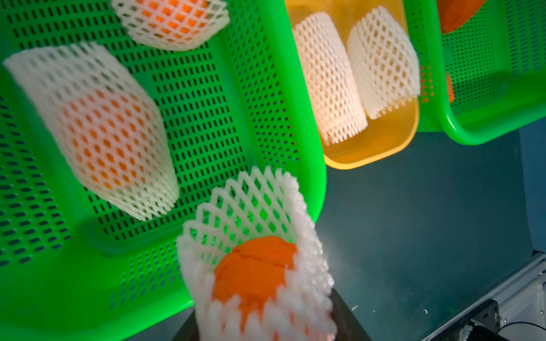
[request] What depth would a depth sensor at the camera report for pixel (96, 271)? [inches]
[reply] 7.0
[request] Does pixel (82, 297) lie farther from the camera than pixel (330, 241)? Write 1 for yes and 0 for no.
[reply] 0
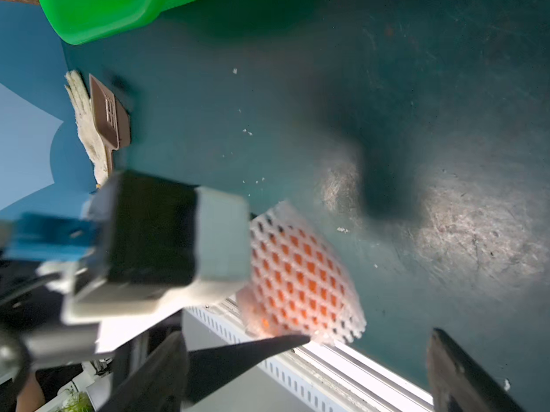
[request] What depth would a depth sensor at the camera report for pixel (523, 310)? [inches]
[reply] 7.8
[request] Does the orange near (299, 270) lie farther from the camera than pixel (362, 190)? Write 1 for yes and 0 for no.
[reply] 0
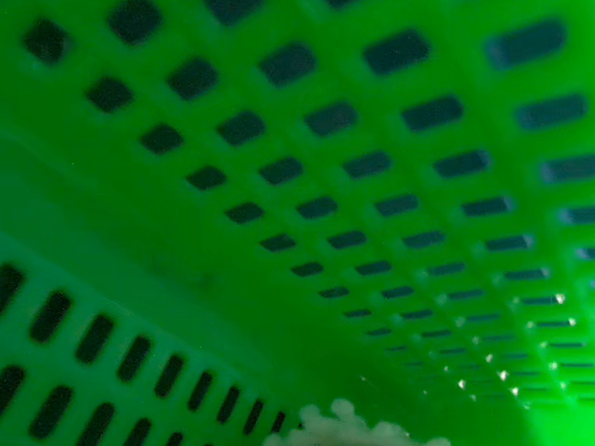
[request] What depth would a depth sensor at the camera report for pixel (36, 280)? [inches]
[reply] 3.2
